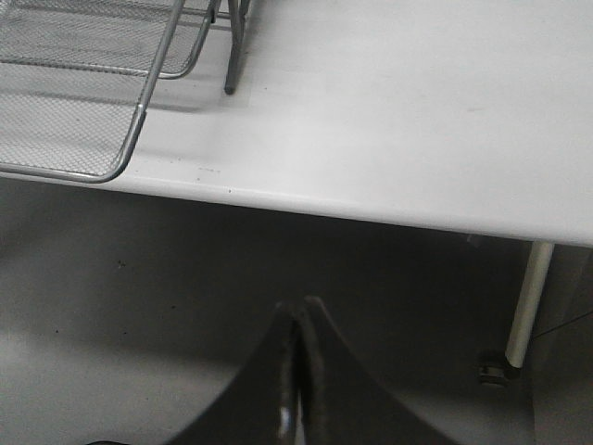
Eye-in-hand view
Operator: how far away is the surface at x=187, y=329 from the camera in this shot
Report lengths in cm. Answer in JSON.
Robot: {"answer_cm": 111.8}
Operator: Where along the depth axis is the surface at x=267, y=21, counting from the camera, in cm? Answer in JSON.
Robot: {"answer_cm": 51.0}
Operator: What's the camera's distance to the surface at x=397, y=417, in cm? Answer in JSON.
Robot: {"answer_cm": 6.4}
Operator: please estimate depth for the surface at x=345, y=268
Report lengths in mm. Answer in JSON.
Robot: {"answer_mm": 1169}
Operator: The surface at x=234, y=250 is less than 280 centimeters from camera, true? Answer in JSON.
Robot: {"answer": true}
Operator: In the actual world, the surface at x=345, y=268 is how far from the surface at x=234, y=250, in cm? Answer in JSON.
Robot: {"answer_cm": 29.1}
